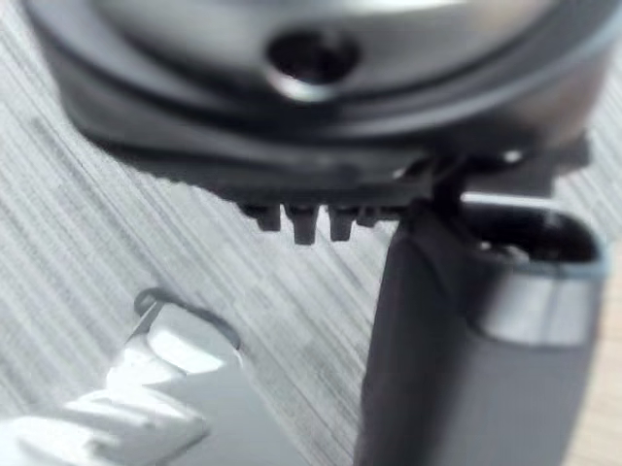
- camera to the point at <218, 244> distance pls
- About 56.4 cm
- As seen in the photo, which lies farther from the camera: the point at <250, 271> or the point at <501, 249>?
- The point at <250, 271>
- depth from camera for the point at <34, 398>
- About 46.1 cm
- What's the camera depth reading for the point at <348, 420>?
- About 59.5 cm
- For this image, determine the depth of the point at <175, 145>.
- About 4.5 cm
